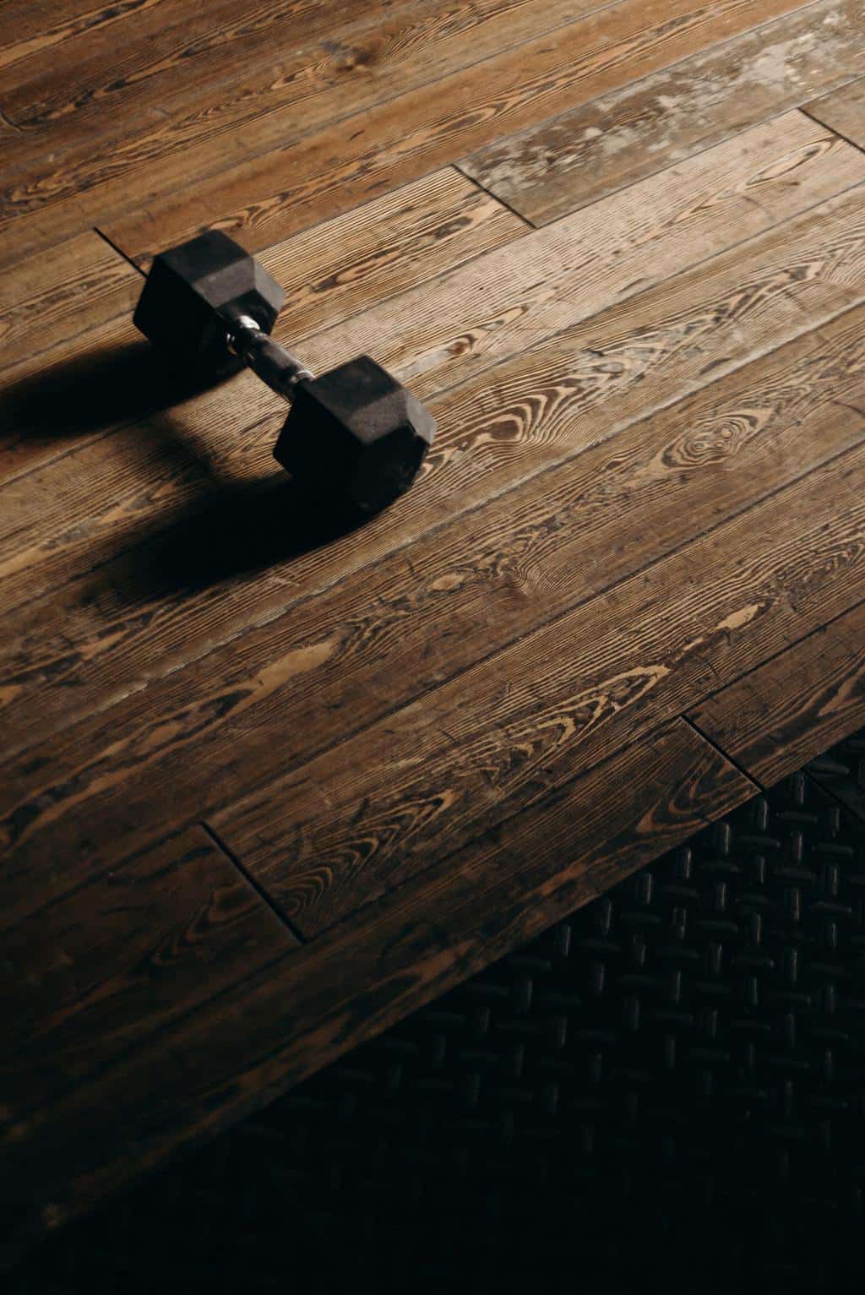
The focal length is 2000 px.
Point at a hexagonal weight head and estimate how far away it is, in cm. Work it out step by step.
Pixel: (356, 435)
Opposite edges: (289, 415), (424, 457)
Apparent size = √((424 − 289)² + (457 − 415)²) = 141 px
True size ≈ 10.7 cm
Distance = focal length × true size ÷ apparent size = 2000 × 10.7 ÷ 141 = 151.8 cm
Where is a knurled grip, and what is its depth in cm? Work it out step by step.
Pixel: (267, 357)
Opposite edges: (236, 327), (296, 386)
Apparent size = √((296 − 236)² + (386 − 327)²) = 84 px
True size ≈ 6.6 cm
Distance = focal length × true size ÷ apparent size = 2000 × 6.6 ÷ 84 = 157.1 cm
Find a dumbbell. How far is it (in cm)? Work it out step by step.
Pixel: (325, 410)
Opposite edges: (155, 258), (410, 483)
Apparent size = √((410 − 155)² + (483 − 258)²) = 340 px
True size ≈ 26.4 cm
Distance = focal length × true size ÷ apparent size = 2000 × 26.4 ÷ 340 = 155.3 cm
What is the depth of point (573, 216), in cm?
176.8
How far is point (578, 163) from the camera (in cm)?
181.0
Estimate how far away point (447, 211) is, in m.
1.770
